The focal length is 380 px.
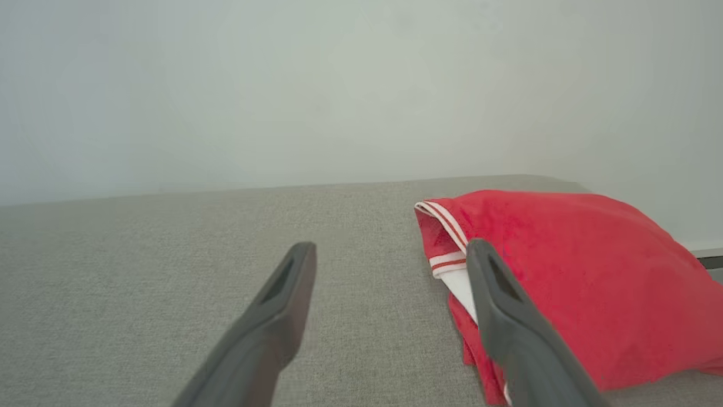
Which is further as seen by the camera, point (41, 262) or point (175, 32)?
point (175, 32)

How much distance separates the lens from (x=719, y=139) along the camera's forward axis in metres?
0.60

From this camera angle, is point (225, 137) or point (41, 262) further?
point (225, 137)

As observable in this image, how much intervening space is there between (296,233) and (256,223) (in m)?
0.05

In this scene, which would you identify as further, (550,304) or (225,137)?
(225,137)

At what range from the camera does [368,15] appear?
20.56 inches

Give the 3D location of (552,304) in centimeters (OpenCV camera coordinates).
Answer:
(11.4, 6.0, 21.0)

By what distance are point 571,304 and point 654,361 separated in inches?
2.05

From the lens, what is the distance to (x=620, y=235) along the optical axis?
0.25 m

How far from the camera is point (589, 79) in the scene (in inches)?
21.81

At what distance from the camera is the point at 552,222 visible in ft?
0.84

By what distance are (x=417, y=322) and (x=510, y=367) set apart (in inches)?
7.54

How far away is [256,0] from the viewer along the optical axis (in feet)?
1.70

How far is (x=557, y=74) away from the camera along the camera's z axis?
1.810 feet

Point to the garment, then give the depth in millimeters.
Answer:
(589, 283), 214 millimeters

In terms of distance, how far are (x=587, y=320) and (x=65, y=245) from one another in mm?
437

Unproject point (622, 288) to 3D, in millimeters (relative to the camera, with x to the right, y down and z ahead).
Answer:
(156, 50, 207)

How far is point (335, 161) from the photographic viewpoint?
0.61 metres
